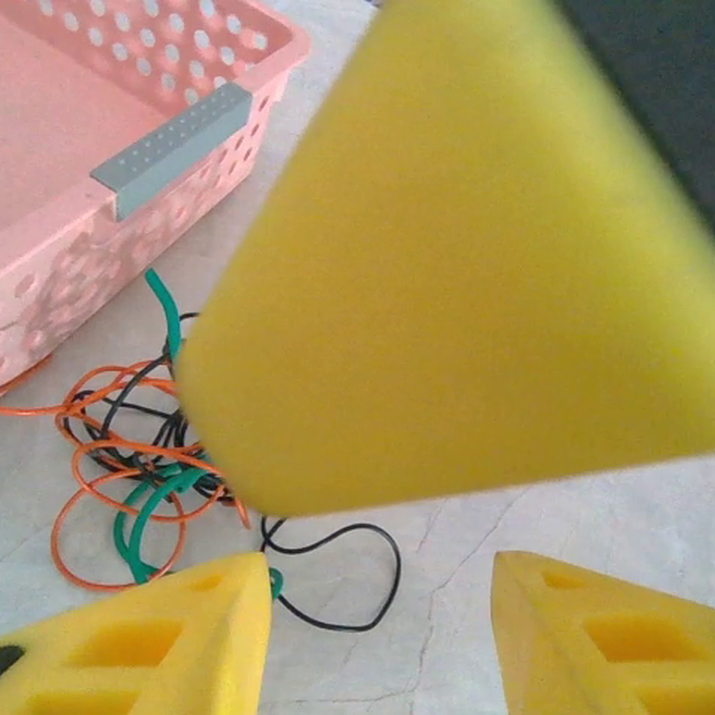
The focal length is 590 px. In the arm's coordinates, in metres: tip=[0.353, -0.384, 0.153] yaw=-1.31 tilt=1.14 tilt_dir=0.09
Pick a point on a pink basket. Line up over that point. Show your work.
Pink basket: pixel (36, 97)
Spot straight below the gripper: (380, 583)
Error right in the picture ≈ -0.140 m
Error up in the picture ≈ 0.258 m
Picture right, in the arm's axes = (cos(yaw), sin(yaw)) = (cos(-1.31), sin(-1.31)) = (0.258, -0.966)
Picture up, in the arm's axes = (-sin(yaw), cos(yaw)) = (0.966, 0.258)
Move = error right × picture right + error up × picture up = -0.140 × (0.258, -0.966) + 0.258 × (0.966, 0.258) = (0.213, 0.202) m
Target = tip + move = (0.353, -0.384) + (0.213, 0.202) = (0.566, -0.182) m
Distance to move = √(0.213² + 0.202²) = 0.294 m
Lined up to begin with (within 0.02 m)? 0.294 ≥ 0.02, so no
